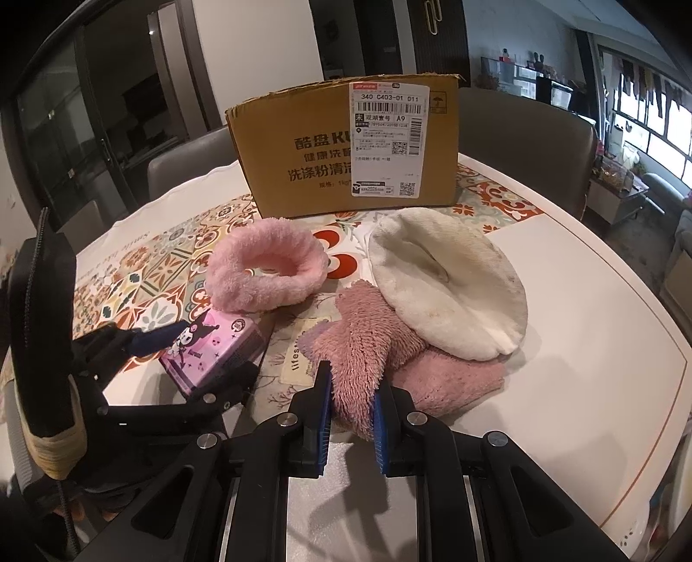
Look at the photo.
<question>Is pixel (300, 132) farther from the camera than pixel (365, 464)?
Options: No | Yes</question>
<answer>Yes</answer>
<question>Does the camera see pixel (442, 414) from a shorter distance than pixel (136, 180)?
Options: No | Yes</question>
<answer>Yes</answer>
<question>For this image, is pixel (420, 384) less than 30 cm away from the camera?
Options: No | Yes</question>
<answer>Yes</answer>
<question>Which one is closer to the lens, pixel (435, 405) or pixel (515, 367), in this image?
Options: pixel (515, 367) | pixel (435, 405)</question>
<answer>pixel (435, 405)</answer>
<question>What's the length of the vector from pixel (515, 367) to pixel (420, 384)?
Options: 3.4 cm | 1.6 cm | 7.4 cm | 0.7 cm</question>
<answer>7.4 cm</answer>
